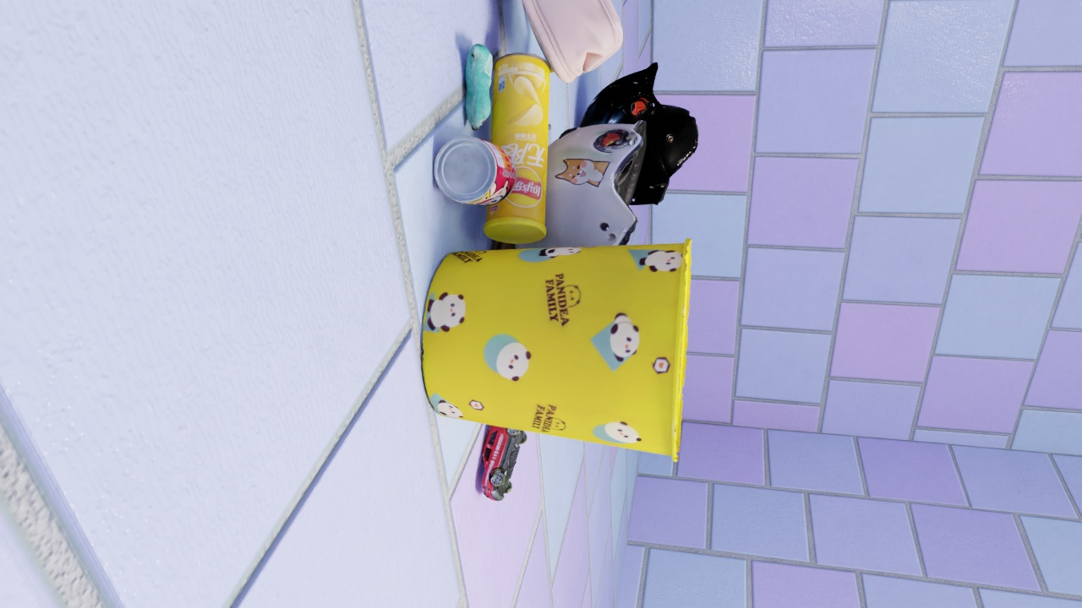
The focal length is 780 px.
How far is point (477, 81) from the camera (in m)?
0.845
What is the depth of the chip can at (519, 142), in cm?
90.3
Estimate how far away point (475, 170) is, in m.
0.774
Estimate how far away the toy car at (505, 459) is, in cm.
101.0
